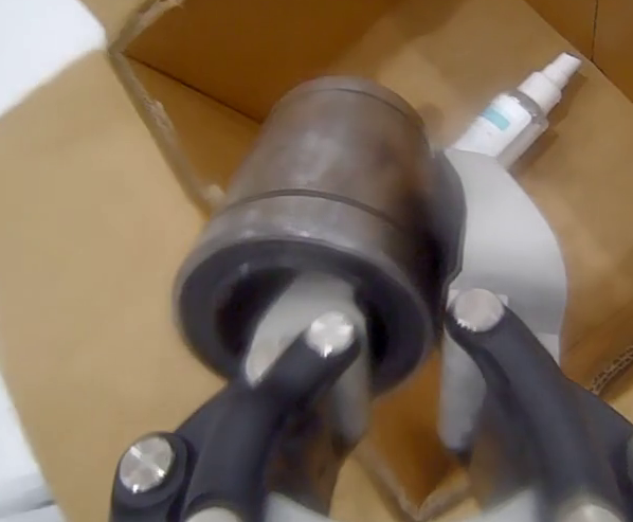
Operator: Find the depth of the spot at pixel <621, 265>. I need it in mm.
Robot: 306 mm.
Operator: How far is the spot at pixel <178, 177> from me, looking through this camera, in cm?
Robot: 27.1 cm.
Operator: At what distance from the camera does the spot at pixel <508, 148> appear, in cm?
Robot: 31.2 cm.
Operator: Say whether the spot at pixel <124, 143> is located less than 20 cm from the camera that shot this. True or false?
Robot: False.
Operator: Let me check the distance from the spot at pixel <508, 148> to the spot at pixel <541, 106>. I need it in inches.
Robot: 1.4 in.
